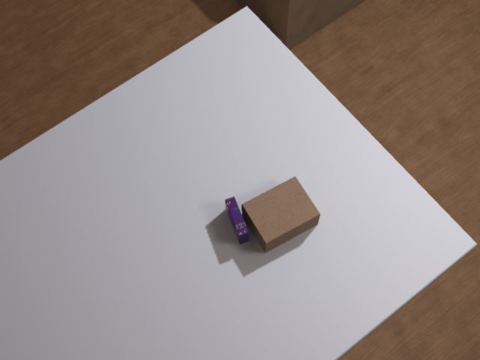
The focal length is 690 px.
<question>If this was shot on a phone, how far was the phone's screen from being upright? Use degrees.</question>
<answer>About 65 deg.</answer>
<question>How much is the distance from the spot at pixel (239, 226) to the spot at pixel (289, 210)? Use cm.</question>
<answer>About 8.3 centimeters.</answer>
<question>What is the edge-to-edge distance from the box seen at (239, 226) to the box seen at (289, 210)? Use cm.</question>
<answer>About 0.5 centimeters.</answer>
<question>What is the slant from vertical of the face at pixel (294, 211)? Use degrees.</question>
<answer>About 90 deg.</answer>
